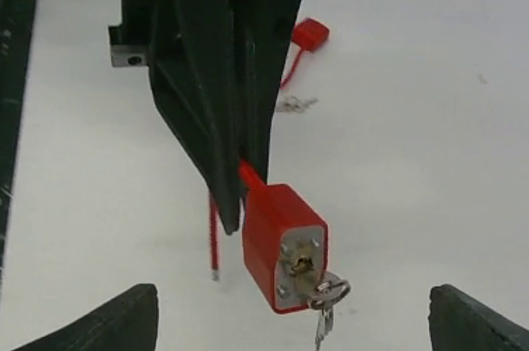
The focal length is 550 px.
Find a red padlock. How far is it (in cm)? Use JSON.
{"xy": [283, 232], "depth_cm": 16.5}
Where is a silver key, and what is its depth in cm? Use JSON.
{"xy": [334, 288], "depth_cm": 17.0}
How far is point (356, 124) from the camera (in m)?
0.567
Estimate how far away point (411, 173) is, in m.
0.546
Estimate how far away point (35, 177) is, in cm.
45.8
